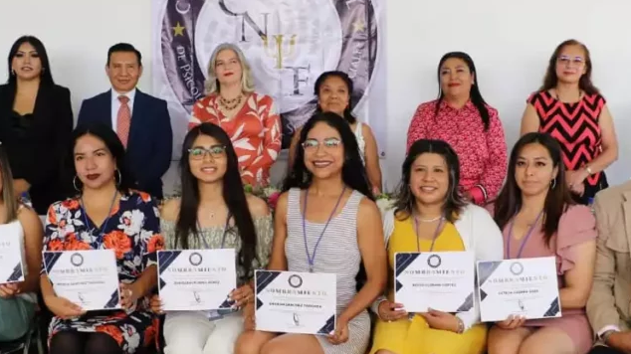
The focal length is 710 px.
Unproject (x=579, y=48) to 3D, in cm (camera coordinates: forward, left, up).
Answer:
(392, -147, 72)

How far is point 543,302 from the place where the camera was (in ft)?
8.65

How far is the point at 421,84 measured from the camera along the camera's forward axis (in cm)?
457

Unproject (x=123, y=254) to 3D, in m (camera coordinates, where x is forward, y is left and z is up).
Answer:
(2.99, 0.80, -0.32)

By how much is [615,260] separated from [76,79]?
356cm

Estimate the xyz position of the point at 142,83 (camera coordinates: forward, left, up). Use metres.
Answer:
(4.71, 1.14, 0.62)

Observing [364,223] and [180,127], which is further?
[180,127]

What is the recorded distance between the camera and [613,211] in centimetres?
284

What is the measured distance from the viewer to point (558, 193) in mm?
2855

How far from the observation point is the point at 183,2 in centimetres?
461

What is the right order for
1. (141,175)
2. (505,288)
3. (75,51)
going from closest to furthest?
(505,288), (141,175), (75,51)

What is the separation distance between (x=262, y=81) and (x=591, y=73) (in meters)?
2.06

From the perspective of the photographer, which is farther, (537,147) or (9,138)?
(9,138)

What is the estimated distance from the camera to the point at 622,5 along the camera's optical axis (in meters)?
4.41

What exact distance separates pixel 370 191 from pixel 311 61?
173cm

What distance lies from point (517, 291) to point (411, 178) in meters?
0.60

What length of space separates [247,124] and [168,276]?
132cm

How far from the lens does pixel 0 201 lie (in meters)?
3.13

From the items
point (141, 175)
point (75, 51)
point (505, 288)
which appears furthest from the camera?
point (75, 51)

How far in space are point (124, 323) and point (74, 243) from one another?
410mm

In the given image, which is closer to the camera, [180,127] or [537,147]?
[537,147]

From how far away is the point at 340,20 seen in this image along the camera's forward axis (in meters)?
4.53

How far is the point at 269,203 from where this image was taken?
130 inches
